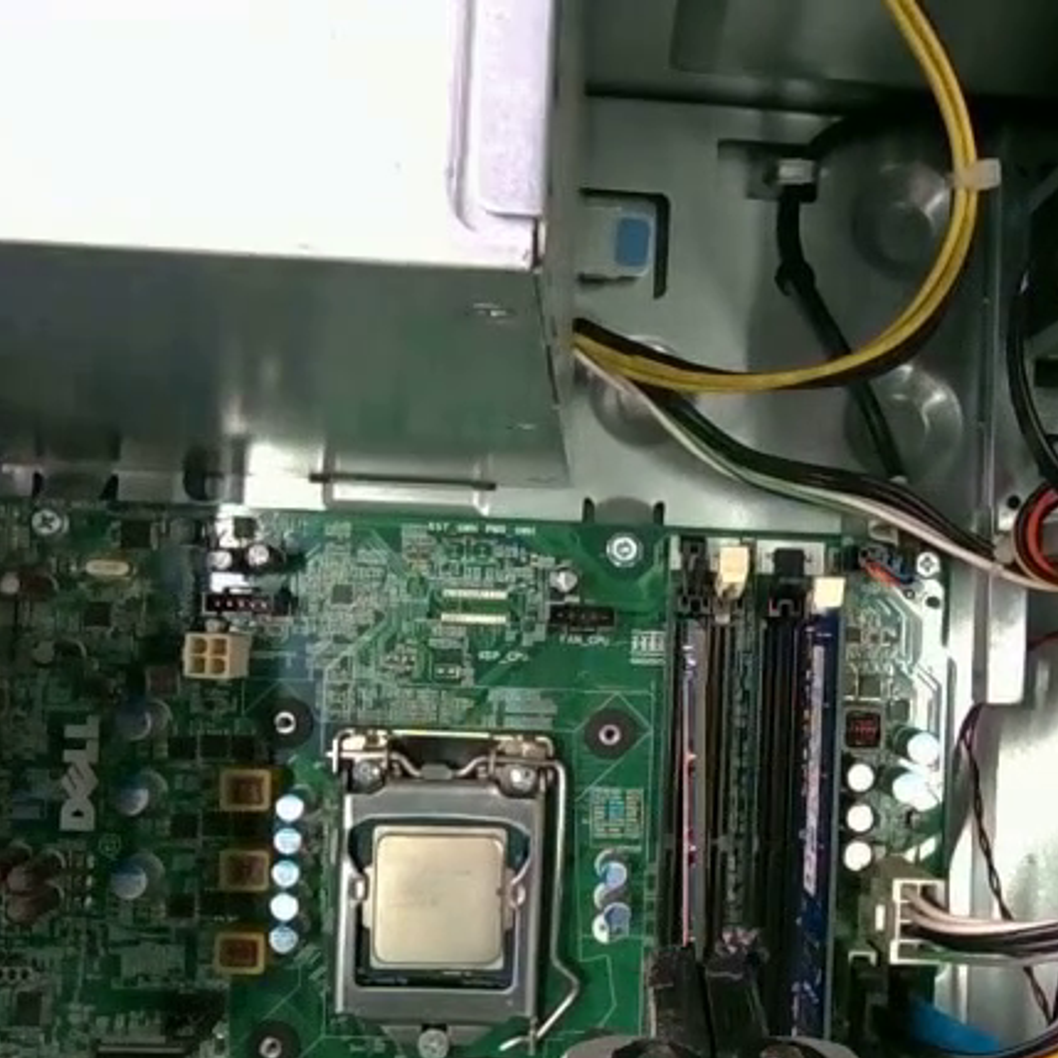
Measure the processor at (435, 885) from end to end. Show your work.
True size ≈ 3.3 cm
Edge pixels: (434, 971), (437, 828)
Size in pixels = √((437 - 434)² + (971 - 828)²) = 143 px
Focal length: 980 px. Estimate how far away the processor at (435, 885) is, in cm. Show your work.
Depth = focal length · true size / size in pixels = 980 · 3.3 / 143 = 22.6 cm
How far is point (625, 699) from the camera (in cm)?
23.1
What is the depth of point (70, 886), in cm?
22.3
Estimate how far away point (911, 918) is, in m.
0.208
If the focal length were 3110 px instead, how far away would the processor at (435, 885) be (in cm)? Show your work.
Depth = focal length · true size / size in pixels = 3110 · 3.3 / 143 = 71.8 cm
